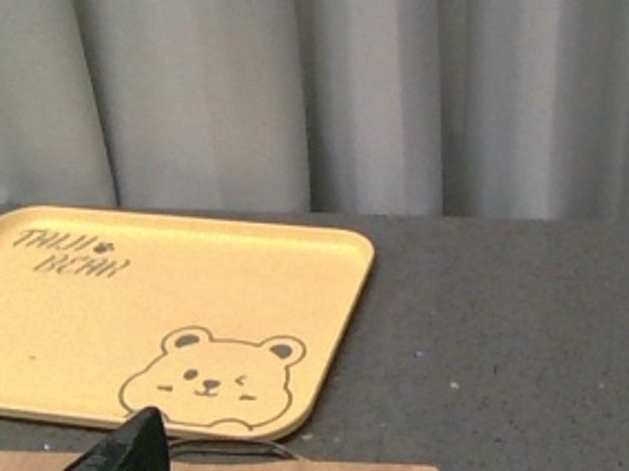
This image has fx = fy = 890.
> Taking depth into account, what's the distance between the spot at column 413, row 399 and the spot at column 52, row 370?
22.8 centimeters
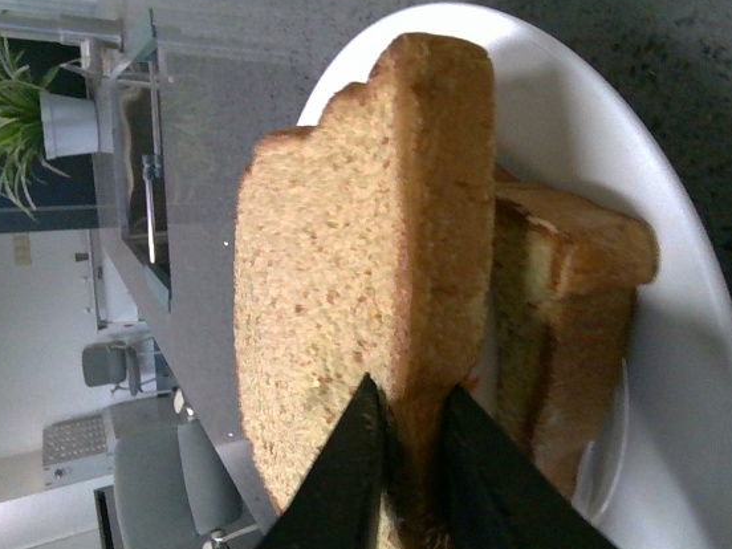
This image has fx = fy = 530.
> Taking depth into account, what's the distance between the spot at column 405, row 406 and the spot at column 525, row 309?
3.3 centimeters
